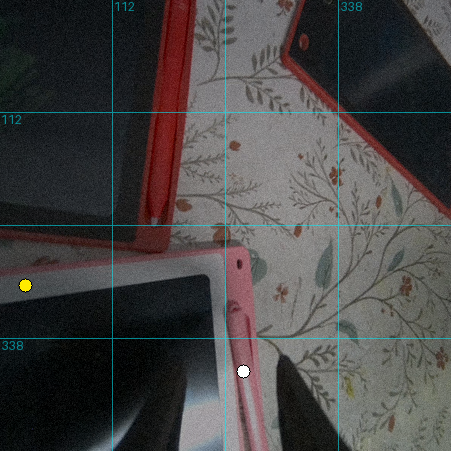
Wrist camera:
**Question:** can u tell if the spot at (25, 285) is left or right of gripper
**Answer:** Going by the photo, left.

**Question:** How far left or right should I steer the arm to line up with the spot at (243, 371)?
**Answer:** Should be 0.007 m right.

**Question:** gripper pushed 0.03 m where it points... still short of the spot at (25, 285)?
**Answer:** no

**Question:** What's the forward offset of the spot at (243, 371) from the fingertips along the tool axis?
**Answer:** Approx. 0.020 m.

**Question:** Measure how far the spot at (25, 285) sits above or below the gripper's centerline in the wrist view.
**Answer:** Go 0.028 m up.

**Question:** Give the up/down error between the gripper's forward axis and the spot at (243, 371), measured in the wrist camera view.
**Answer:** 0.030 m down in the wrist view.

